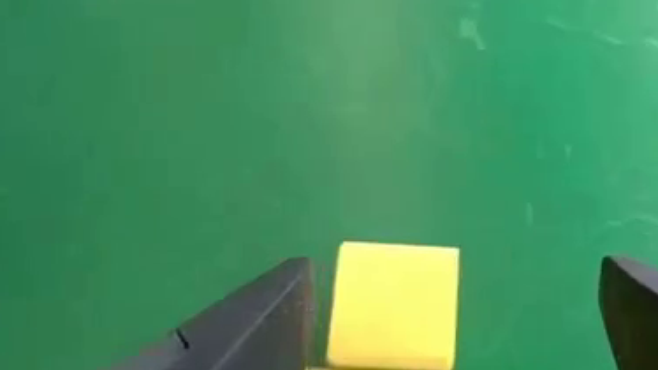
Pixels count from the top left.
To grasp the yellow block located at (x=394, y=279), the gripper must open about 0.029 metres.
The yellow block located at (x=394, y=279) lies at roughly 0.136 metres from the camera.
